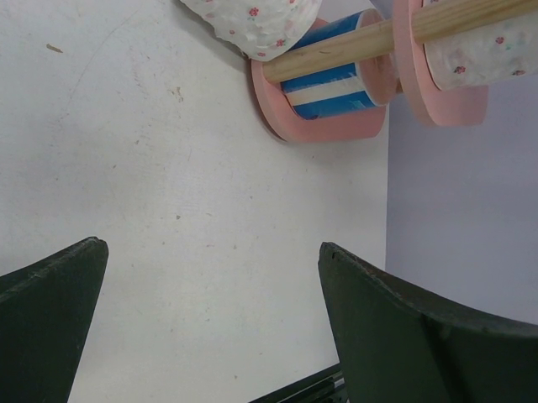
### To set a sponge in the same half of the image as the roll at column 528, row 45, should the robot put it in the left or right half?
Right.

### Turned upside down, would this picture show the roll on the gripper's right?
No.

